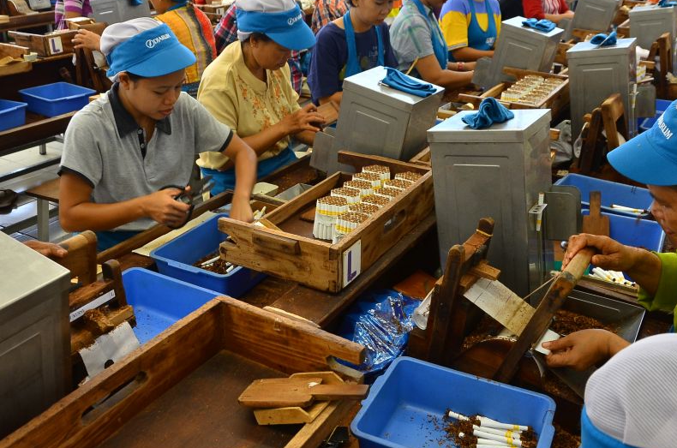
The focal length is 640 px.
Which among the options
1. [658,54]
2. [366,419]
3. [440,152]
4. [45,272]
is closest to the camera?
[45,272]

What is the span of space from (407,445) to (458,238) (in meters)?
0.87

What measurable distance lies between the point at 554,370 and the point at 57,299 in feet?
4.63

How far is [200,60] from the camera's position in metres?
4.71

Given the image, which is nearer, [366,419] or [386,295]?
[366,419]

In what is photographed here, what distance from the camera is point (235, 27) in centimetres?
475

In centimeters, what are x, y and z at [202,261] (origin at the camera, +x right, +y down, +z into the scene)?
(-54, 15, 253)

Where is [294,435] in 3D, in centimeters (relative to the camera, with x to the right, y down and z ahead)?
(-10, 50, 153)

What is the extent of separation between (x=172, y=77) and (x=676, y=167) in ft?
6.02

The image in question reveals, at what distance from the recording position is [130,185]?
8.68 ft

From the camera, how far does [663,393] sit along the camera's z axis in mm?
852

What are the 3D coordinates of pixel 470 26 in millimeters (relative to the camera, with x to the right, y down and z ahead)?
(1128, -1686, 5343)

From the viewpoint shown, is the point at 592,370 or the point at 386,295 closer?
the point at 592,370

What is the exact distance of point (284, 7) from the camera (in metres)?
3.08

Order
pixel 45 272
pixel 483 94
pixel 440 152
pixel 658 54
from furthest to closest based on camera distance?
pixel 658 54
pixel 483 94
pixel 440 152
pixel 45 272

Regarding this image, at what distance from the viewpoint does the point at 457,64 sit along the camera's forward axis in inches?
198

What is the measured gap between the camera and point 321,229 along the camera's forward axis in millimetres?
2374

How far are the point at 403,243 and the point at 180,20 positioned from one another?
2.95 metres

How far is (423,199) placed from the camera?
103 inches

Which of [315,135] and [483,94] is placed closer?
[315,135]

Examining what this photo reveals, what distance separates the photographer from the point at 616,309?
7.74ft

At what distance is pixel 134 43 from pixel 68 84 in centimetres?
344

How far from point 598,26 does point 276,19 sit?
4.41 metres
